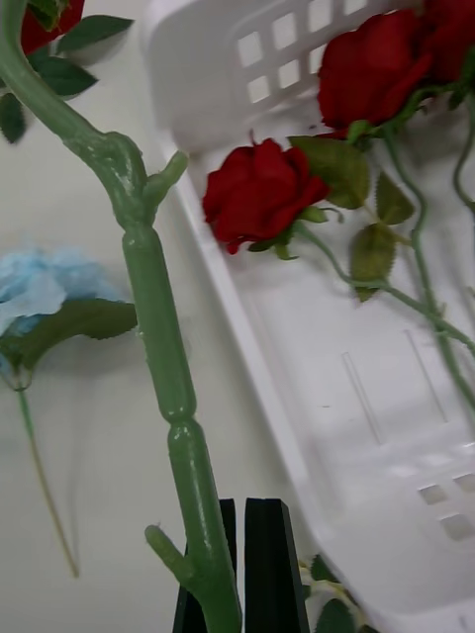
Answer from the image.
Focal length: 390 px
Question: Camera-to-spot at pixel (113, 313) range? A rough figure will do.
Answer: Around 31 cm.

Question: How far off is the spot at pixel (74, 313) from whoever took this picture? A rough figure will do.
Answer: Its depth is about 29 cm.

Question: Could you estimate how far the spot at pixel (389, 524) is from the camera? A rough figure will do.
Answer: Estimated at 25 cm.

